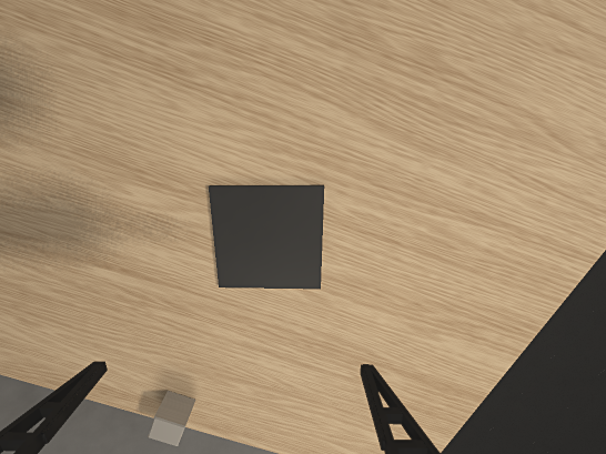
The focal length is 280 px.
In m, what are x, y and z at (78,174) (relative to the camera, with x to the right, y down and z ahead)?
(-0.188, -0.043, 0.224)

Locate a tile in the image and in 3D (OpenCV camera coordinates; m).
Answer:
[268, 235], at (-0.031, 0.008, 0.239)

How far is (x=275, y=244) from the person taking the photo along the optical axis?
24.2 centimetres

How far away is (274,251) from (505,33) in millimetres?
225

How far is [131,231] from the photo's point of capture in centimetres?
24.0

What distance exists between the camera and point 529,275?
0.849 ft

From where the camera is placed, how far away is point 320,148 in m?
0.222

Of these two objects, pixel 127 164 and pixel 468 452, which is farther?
pixel 468 452

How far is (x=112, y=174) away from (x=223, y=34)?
13.9 centimetres

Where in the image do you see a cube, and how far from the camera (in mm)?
[171,419], 272 mm

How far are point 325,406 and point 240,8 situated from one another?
37.0cm

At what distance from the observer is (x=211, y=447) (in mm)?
530

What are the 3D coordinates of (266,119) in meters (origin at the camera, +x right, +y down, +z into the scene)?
(-0.029, -0.081, 0.214)

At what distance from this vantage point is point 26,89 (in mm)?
204

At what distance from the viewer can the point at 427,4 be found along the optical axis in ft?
0.640

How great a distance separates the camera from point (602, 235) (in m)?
0.248

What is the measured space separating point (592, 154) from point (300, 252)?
0.234 m
